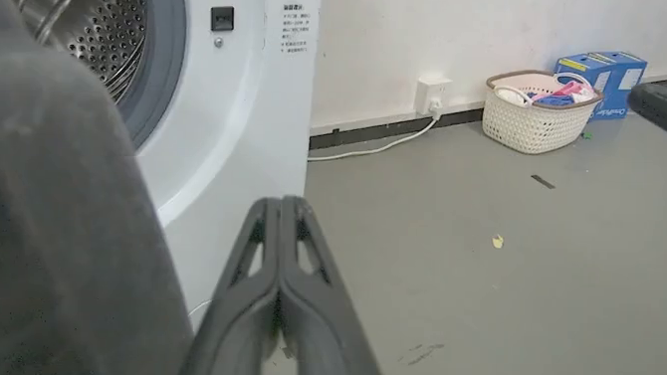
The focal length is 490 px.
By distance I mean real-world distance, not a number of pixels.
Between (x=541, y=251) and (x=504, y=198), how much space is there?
18.3 centimetres

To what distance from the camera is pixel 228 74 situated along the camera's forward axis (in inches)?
18.40

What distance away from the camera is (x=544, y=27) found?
1.374 m

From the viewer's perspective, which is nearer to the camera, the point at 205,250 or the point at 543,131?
the point at 205,250

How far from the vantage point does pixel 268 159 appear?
0.520m

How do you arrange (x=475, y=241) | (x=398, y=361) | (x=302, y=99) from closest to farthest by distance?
(x=302, y=99), (x=398, y=361), (x=475, y=241)

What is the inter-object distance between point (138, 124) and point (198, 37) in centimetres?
10.0

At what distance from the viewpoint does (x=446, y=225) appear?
1030 mm

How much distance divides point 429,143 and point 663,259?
581 millimetres

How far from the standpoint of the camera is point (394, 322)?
2.595 ft

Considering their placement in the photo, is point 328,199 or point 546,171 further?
point 546,171

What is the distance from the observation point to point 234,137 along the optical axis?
1.606 feet

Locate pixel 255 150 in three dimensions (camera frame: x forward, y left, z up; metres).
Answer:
(0.507, 0.084, 0.038)

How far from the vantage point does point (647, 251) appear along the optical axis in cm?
102.7

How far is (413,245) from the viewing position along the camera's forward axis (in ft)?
3.152

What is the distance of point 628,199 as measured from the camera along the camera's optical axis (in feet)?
3.916

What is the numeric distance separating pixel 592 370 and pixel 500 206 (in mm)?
423

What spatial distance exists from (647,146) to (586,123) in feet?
0.561

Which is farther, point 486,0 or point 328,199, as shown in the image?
point 486,0

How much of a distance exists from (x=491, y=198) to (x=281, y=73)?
0.787 metres

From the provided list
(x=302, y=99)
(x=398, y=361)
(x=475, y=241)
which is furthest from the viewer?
(x=475, y=241)

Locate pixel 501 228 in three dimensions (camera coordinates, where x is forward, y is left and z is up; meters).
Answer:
(1.044, -0.344, -0.086)

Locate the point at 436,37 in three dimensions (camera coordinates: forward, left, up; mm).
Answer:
(1244, -254, 377)
